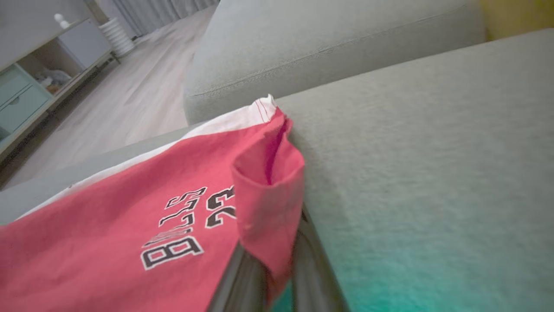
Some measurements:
Guess how far the garment @ (x=129, y=207) is from the lens. Answer: 13.9 centimeters
Which of the surface at (x=130, y=82) and the surface at (x=330, y=204) is the camera farther from? Answer: The surface at (x=130, y=82)
Range to the surface at (x=72, y=248)? Answer: 12.4 centimeters
When you look at this photo, can you tell me which of the two, the surface at (x=83, y=114) or the surface at (x=277, y=83), is positioned farther away from the camera that took it? Answer: The surface at (x=83, y=114)
Report the depth value at the surface at (x=101, y=283). Answer: 9.4 centimeters
Depth to the surface at (x=357, y=13), please. Answer: 33.6 centimeters
How far would I have to move to get from the surface at (x=357, y=13) to the surface at (x=130, y=82) in a straight line? Answer: 197.1 centimeters
Distance from the garment @ (x=129, y=207) to the surface at (x=277, y=83)? Answer: 29.7 centimeters
